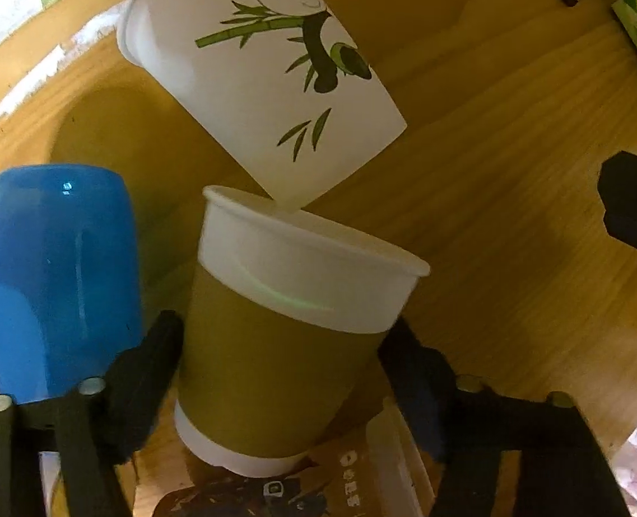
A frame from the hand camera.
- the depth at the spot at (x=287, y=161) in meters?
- Around 0.089 metres
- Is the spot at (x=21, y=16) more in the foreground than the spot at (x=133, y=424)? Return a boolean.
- False
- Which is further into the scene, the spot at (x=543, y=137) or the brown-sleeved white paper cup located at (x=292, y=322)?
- The spot at (x=543, y=137)
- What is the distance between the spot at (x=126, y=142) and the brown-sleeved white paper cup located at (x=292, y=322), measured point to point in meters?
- Around 0.116 metres
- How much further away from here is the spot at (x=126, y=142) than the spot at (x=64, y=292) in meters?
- Around 0.044 metres
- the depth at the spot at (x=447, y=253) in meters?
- Around 0.150 metres
